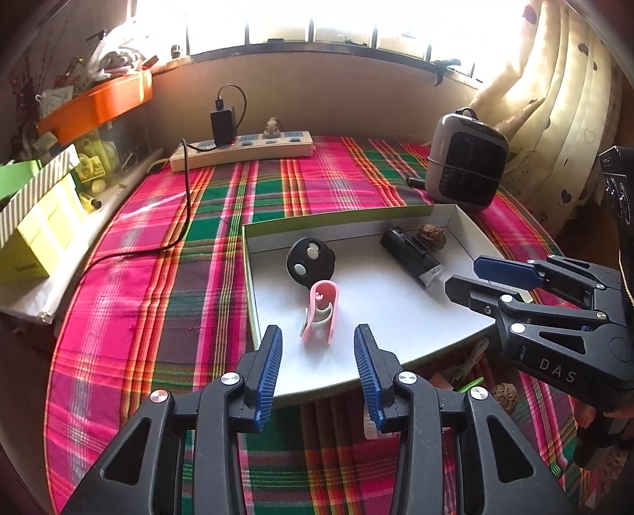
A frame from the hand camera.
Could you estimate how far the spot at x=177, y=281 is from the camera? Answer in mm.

I'd say 202 mm.

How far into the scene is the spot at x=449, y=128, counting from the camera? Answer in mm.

It's about 236 mm away.

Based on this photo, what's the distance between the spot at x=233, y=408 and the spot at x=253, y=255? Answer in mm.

About 170 mm, straight-line.

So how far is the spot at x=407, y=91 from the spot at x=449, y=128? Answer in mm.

I get 308 mm.

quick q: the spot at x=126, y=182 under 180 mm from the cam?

no

